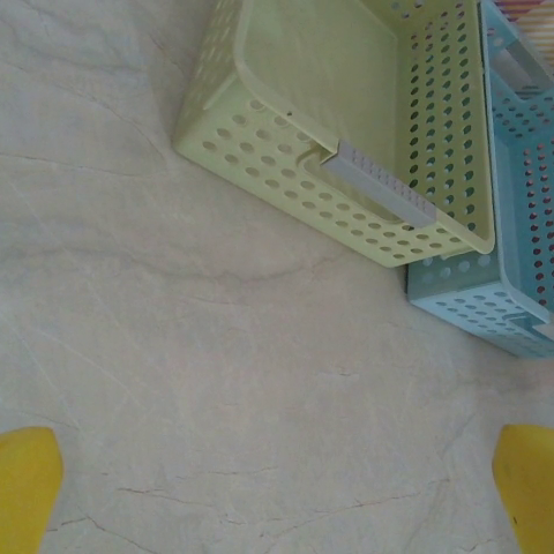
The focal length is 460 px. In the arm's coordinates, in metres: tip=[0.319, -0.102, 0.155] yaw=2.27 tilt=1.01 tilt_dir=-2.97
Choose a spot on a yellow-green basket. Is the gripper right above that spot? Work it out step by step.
Yellow-green basket: at (339, 109)
Spot straight below the gripper: (74, 452)
Gap right in the picture ≈ 0.162 m
Gap up in the picture ≈ 0.258 m
Picture right, in the arm's axes = (cos(yaw), sin(yaw)) = (cos(2.27), sin(2.27)) = (-0.644, 0.765)
Picture up, in the arm's axes = (-sin(yaw), cos(yaw)) = (-0.765, -0.644)
Move = gap right × picture right + gap up × picture up = 0.162 × (-0.644, 0.765) + 0.258 × (-0.765, -0.644) = (-0.302, -0.042) m
Target = tip + move = (0.319, -0.102) + (-0.302, -0.042) = (0.017, -0.144) m
Length of the move = √((-0.302)² + (-0.042)²) = 0.305 m
Lined up (within 0.02 m)? 0.305 ≥ 0.02, so no
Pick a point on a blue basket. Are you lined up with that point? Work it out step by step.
Blue basket: at (522, 306)
Spot straight below the gripper: (74, 452)
Gap right in the picture ≈ 0.248 m
Gap up in the picture ≈ 0.090 m
Picture right, in the arm's axes = (cos(yaw), sin(yaw)) = (cos(2.27), sin(2.27)) = (-0.644, 0.765)
Picture up, in the arm's axes = (-sin(yaw), cos(yaw)) = (-0.765, -0.644)
Move = gap right × picture right + gap up × picture up = 0.248 × (-0.644, 0.765) + 0.090 × (-0.765, -0.644) = (-0.229, 0.132) m
Target = tip + move = (0.319, -0.102) + (-0.229, 0.132) = (0.090, 0.030) m
Length of the move = √((-0.229)² + 0.132²) = 0.264 m
Lined up (within 0.02 m)? 0.264 ≥ 0.02, so no
